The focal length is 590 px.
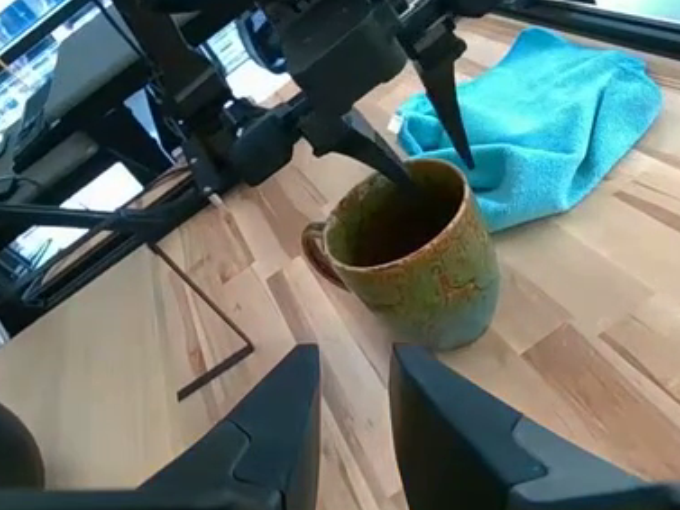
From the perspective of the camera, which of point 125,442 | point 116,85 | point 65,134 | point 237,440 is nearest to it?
point 237,440

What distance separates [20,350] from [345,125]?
295mm

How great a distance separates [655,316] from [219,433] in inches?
14.52

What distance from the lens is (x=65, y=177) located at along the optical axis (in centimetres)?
103.1

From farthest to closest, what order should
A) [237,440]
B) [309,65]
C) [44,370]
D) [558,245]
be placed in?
1. [558,245]
2. [44,370]
3. [309,65]
4. [237,440]

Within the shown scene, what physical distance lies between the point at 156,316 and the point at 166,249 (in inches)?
15.37

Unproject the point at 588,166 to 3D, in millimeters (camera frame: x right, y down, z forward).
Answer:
(192, -68, 467)

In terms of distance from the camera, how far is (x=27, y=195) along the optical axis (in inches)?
40.10

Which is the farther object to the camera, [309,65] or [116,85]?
[116,85]

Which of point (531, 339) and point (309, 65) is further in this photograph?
point (531, 339)

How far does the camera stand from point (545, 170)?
0.456 m

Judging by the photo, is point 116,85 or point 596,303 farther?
point 116,85

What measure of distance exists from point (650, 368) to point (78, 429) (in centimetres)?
33.4

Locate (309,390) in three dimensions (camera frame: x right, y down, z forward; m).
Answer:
(-0.004, 0.019, 0.084)

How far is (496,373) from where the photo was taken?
39.7 centimetres

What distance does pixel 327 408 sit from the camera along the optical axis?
444 mm

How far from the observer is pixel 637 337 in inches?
14.50

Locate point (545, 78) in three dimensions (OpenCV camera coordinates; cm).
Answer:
(20.0, -17.2, 58.7)

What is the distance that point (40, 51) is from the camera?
3.450 meters

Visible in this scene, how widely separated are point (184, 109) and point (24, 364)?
38.5 cm

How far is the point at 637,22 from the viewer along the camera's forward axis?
559mm

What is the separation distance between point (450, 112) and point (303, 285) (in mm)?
234

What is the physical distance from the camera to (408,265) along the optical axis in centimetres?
34.5
